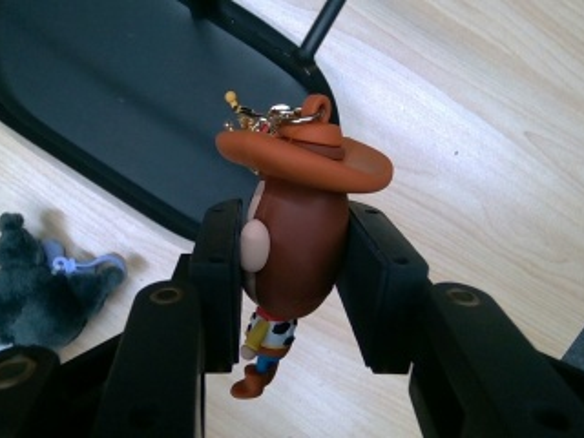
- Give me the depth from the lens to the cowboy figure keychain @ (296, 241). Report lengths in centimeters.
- Its depth is about 8 cm.
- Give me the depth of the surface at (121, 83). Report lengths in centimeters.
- Its depth is about 29 cm.
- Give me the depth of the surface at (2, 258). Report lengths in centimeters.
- Its depth is about 26 cm.
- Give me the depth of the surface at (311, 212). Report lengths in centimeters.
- Its depth is about 8 cm.
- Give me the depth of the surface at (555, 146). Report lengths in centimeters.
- Its depth is about 31 cm.
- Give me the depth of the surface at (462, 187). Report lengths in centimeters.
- Its depth is about 31 cm.
